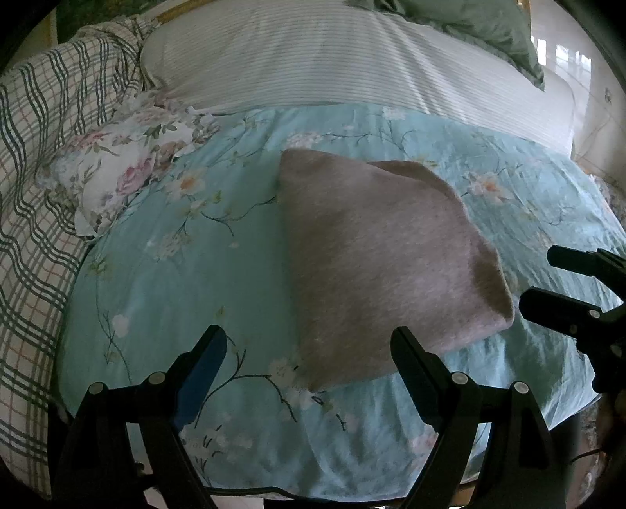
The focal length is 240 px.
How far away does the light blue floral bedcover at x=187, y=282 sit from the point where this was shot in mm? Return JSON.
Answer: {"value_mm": 271}
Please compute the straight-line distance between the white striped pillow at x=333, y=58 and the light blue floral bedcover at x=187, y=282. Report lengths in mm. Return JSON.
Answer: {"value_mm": 555}
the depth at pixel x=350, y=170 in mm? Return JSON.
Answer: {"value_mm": 304}
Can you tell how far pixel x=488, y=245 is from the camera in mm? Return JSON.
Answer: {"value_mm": 223}
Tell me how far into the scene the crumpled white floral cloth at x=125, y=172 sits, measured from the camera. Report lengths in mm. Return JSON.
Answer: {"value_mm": 367}
